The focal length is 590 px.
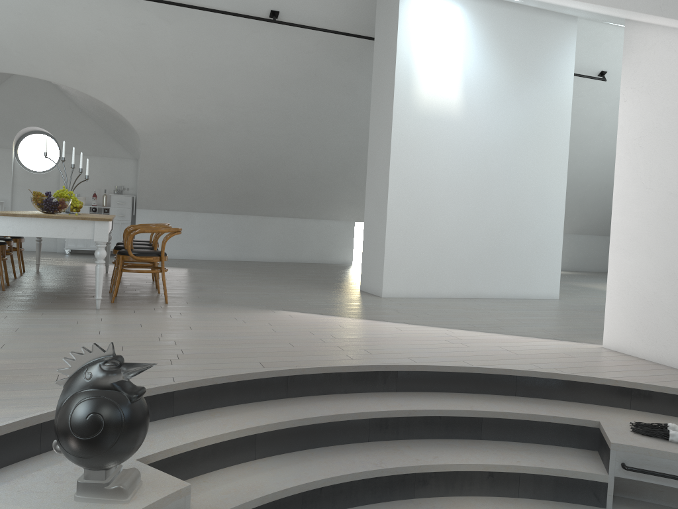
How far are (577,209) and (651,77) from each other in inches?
379

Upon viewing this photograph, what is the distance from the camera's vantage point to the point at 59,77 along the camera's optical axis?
8.21 metres

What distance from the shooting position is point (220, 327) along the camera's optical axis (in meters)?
4.61

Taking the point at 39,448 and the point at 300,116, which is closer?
the point at 39,448

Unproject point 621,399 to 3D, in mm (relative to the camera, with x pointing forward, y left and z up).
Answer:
(3644, -1753, -1012)

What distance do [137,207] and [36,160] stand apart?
36366 mm

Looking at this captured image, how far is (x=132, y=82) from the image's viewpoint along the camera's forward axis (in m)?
8.49

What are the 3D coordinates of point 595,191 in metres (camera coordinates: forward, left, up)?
(12.98, -5.68, 0.99)

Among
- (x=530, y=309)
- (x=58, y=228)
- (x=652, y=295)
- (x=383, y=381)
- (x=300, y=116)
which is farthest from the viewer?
(x=300, y=116)

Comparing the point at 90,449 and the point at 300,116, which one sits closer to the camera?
the point at 90,449

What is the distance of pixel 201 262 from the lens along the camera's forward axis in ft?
34.9

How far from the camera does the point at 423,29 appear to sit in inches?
281

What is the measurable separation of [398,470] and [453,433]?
0.57m

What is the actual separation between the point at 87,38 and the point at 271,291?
4209mm

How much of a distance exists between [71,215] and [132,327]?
1978 mm

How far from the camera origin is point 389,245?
280 inches

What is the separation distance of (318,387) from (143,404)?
5.00 feet

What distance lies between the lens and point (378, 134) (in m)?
7.43

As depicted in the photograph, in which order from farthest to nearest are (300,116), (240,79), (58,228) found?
(300,116) → (240,79) → (58,228)

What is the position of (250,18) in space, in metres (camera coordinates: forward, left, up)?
(7.74, 1.17, 2.88)

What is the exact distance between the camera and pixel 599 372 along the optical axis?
3.84m

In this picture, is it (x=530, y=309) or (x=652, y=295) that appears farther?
(x=530, y=309)

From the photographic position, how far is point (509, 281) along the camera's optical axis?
7.74 meters
